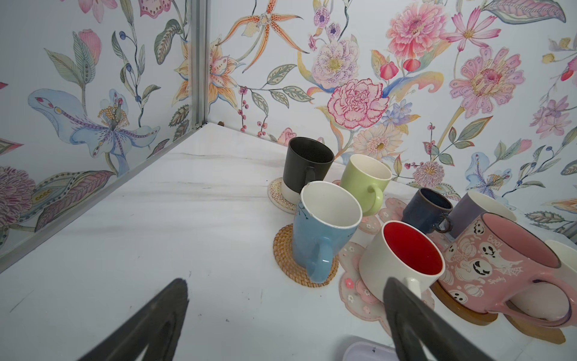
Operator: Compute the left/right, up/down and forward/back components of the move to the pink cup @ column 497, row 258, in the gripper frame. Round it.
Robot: The gripper should go 28cm right, 12cm down and 13cm forward.
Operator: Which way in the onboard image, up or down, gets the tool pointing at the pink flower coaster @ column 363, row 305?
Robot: Shift down.
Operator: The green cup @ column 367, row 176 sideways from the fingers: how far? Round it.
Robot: Around 15cm right.
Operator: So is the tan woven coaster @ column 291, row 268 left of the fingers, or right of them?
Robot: right
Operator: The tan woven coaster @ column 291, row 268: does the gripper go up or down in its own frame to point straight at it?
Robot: You'd move down.
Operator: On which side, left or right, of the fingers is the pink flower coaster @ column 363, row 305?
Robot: From what I can see, right.
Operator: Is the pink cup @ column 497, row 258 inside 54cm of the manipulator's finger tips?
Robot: Yes
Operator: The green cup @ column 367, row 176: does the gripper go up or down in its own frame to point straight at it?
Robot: You'd move down.
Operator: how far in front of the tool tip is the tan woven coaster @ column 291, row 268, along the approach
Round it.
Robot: About 15cm, forward only.
